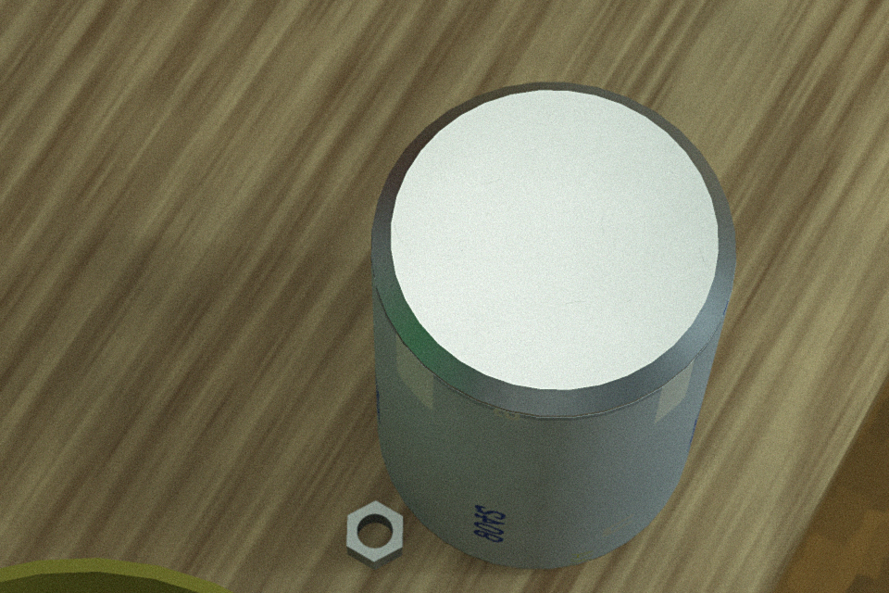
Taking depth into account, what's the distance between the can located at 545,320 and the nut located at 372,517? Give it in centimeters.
11.2 centimeters
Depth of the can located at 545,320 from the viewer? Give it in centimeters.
55.5 centimeters
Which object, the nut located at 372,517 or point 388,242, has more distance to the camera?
the nut located at 372,517
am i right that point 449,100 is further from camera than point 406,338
yep
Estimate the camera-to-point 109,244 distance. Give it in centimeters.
68.1 centimeters
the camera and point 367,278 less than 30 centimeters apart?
nope
